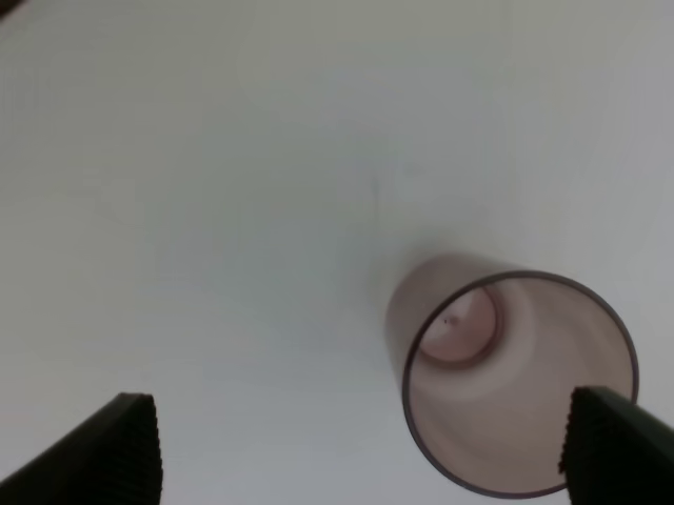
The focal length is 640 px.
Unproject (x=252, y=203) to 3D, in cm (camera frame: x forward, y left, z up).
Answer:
(27.5, 3.9, 2.3)

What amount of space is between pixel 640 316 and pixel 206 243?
0.646ft

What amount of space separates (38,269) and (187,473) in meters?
0.111

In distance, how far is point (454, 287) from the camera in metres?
0.280

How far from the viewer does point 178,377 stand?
28.3cm

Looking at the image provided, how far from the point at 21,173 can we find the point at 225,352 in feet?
0.373

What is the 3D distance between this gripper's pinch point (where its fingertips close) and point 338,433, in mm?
173

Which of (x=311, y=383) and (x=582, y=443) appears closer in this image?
(x=582, y=443)

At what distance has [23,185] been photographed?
26.9cm

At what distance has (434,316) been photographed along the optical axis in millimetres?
277

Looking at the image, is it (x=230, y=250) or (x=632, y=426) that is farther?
(x=230, y=250)

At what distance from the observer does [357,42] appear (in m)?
0.269

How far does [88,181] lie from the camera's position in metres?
0.270

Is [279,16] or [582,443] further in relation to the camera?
[279,16]

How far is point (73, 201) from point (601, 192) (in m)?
0.228

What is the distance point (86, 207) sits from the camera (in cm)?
27.2

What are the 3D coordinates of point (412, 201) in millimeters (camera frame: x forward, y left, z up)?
(279, -31, 24)

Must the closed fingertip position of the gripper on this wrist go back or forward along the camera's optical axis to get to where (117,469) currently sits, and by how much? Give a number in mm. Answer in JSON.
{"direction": "back", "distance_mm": 21}

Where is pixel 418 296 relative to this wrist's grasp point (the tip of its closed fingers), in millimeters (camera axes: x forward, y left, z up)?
(157, -30, 13)

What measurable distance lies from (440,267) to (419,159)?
0.049m

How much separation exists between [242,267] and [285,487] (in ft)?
0.337

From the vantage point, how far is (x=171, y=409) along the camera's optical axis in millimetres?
285

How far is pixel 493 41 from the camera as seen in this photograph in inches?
10.72

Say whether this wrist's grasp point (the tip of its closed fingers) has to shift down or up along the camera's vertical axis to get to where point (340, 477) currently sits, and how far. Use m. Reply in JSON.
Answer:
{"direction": "down", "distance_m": 0.070}

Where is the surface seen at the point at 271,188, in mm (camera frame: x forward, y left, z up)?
(275, 30, 30)
